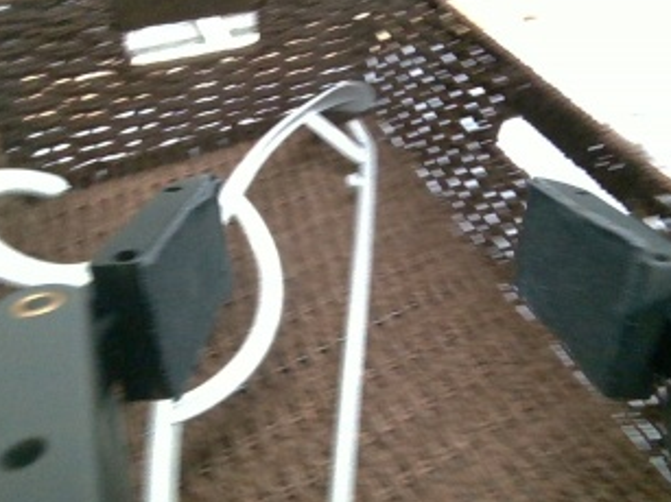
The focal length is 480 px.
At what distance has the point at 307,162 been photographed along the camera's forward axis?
1.118ft

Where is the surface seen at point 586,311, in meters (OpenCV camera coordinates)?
(0.047, 0.011, 0.088)

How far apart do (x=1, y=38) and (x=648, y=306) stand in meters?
0.299

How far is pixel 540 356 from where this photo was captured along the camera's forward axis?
266 mm

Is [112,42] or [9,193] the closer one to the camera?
[9,193]

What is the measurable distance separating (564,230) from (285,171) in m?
0.259

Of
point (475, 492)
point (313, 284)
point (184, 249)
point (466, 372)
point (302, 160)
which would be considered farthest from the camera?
point (302, 160)

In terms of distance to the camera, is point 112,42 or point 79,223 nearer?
point 112,42

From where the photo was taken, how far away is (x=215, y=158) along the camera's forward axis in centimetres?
33.7

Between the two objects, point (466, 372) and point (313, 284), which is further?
point (313, 284)

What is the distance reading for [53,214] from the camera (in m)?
0.295

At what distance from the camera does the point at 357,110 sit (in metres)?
0.371

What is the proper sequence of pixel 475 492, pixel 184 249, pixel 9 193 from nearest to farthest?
pixel 184 249, pixel 9 193, pixel 475 492

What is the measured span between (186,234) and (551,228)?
0.239 feet

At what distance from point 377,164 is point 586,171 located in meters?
0.154

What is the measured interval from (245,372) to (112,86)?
19.4cm

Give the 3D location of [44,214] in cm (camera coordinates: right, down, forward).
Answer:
(-17.9, -2.2, 29.4)

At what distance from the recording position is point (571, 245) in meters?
0.091

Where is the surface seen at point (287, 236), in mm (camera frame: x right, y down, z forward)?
(-30, -9, 300)

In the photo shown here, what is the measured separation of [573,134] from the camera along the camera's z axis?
0.726 feet

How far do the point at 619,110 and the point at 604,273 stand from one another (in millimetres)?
417

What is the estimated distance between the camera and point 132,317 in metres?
0.077

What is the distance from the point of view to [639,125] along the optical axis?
410mm
